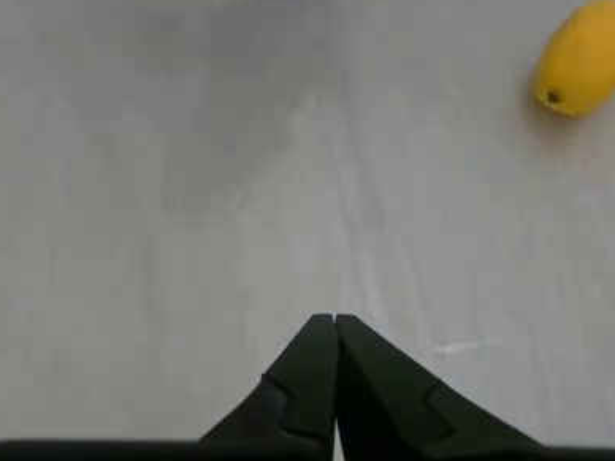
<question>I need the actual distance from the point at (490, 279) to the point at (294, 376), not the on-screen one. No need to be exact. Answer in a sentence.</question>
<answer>A straight line from the point at (490, 279) to the point at (294, 376) would be 19 centimetres long.</answer>
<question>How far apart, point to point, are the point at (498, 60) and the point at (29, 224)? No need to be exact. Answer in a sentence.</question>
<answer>The actual distance between the point at (498, 60) and the point at (29, 224) is close to 27 centimetres.</answer>
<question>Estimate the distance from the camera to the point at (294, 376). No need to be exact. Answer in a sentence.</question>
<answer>The camera is separated from the point at (294, 376) by 7 centimetres.</answer>
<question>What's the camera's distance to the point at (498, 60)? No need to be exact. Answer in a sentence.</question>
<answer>The point at (498, 60) has a depth from the camera of 30 centimetres.</answer>
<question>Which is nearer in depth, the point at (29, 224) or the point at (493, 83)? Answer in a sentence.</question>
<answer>When the point at (29, 224) and the point at (493, 83) are compared by distance to the camera, the closer is the point at (29, 224).</answer>
